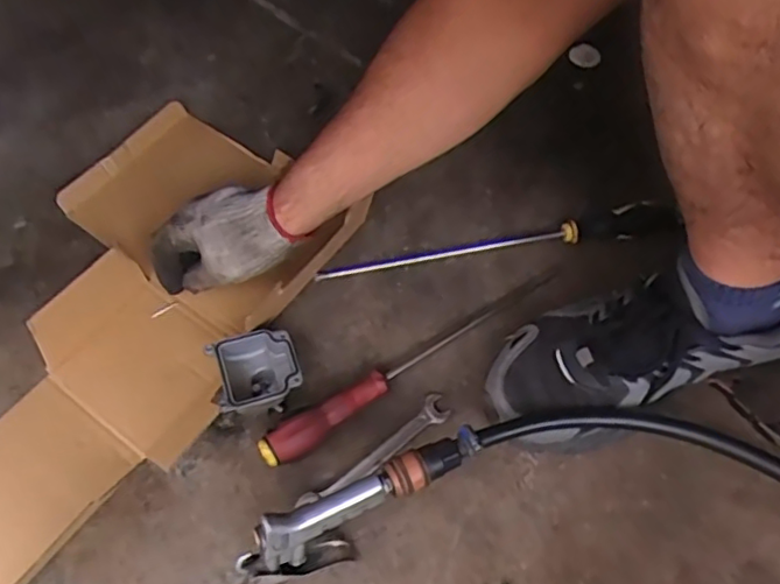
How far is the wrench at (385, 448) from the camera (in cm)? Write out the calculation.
Edges: (299, 507), (441, 394)
Actual span parallel to the image plane: about 14.2 cm
Span in pixels = sqrt((441 - 299)^2 + (507 - 394)^2) = 181 px
Focal length: about 660 px
Depth = focal length * actual span / span in pixels = 660 * 14.2 / 181 = 51.8 cm
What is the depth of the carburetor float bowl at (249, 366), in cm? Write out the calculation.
Edges: (206, 351), (295, 351)
Actual span parallel to the image plane: about 7.2 cm
Span in pixels = 295 - 206 = 89 px
Depth = focal length * actual span / span in pixels = 660 * 7.2 / 89 = 53.4 cm
